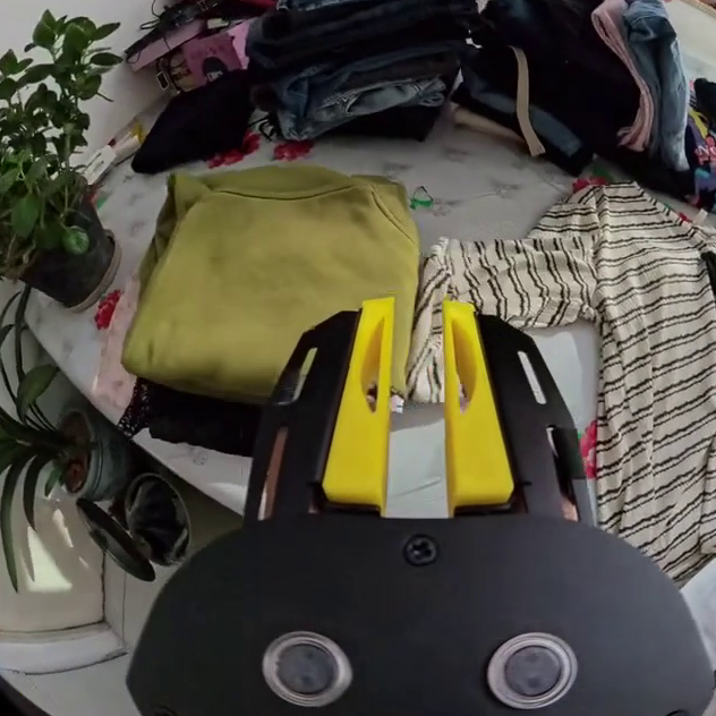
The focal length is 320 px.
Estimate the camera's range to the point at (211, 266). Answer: 28.6 cm
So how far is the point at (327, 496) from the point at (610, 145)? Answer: 67.1 cm
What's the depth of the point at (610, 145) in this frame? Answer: 36.1 cm
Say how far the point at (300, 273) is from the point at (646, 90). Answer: 56.2 cm
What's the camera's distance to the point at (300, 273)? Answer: 28.6 cm
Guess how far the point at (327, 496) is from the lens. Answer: 7.0 cm
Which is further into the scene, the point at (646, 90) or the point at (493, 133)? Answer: the point at (493, 133)
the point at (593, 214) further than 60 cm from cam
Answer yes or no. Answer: no
